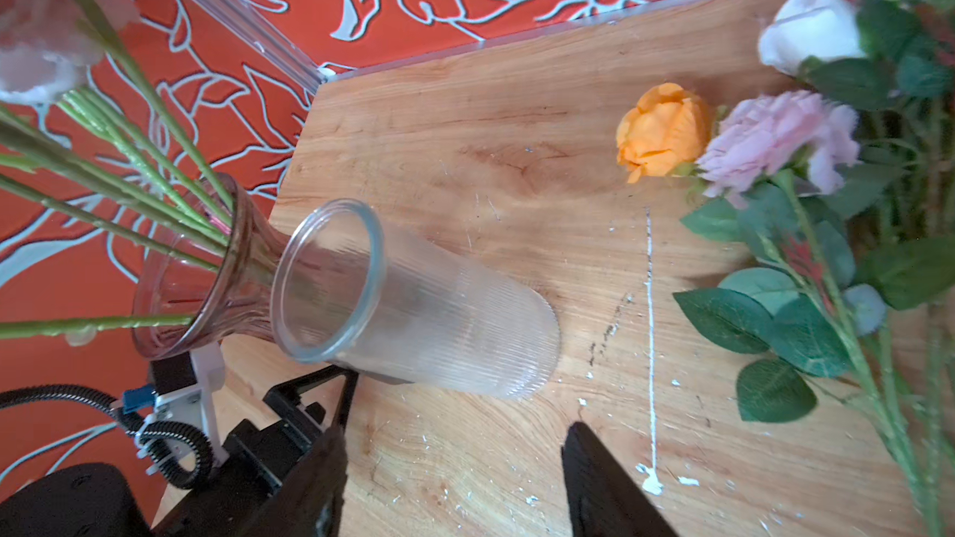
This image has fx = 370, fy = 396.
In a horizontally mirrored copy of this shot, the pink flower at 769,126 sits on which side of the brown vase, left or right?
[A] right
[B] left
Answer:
B
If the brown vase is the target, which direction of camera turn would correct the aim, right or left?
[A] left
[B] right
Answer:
A
